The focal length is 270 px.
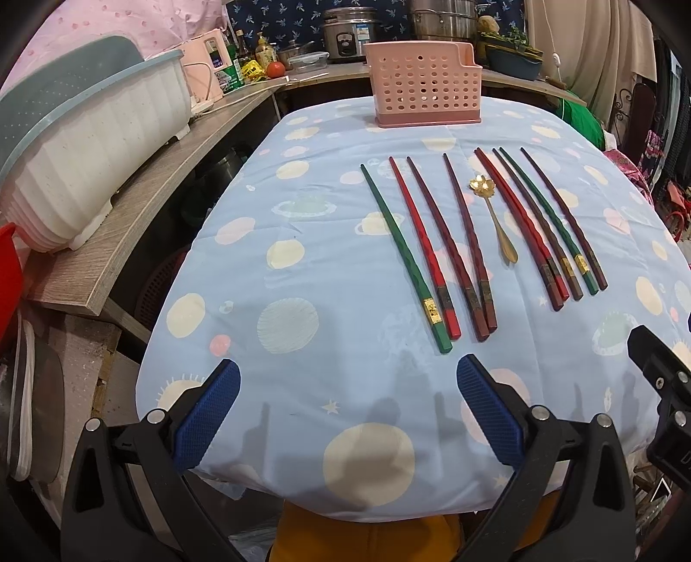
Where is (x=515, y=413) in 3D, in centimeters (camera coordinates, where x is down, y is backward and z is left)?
(4.3, -6.5, -5.4)

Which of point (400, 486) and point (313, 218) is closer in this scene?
point (400, 486)

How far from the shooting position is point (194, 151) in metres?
0.297

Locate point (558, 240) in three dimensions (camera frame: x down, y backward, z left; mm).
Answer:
(-38, -189, -200)

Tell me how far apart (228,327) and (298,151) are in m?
0.283

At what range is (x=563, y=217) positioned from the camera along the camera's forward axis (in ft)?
0.669

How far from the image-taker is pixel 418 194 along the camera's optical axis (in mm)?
252

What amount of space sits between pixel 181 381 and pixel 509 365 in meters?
0.237

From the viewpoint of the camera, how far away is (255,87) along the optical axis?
0.585m

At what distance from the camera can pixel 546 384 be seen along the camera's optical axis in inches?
4.94

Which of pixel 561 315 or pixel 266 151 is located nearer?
pixel 561 315

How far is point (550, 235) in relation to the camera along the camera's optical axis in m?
0.188

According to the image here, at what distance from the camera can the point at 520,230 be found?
203 mm

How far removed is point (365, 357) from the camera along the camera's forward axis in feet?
0.536

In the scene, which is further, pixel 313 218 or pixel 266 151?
pixel 266 151

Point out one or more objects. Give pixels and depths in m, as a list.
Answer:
- bench (302, 368): 0.165 m
- pink basket (426, 82): 0.307 m

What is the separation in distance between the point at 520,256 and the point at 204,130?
495mm

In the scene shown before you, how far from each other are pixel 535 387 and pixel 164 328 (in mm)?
300
